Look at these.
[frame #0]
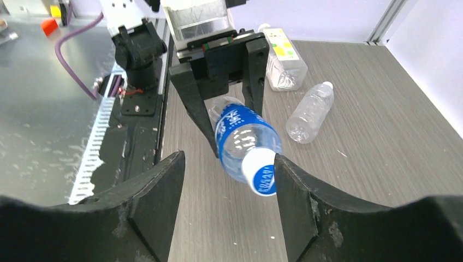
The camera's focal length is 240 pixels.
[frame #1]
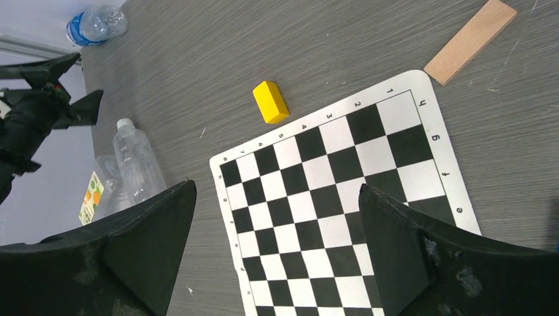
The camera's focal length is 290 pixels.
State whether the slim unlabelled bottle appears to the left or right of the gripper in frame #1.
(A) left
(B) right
A

